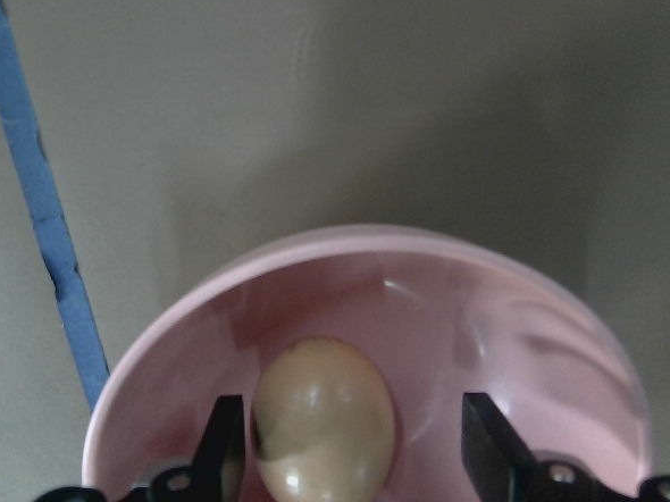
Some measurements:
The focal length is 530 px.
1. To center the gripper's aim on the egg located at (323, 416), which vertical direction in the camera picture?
up
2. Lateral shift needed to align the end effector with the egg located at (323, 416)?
left: 0.9 cm
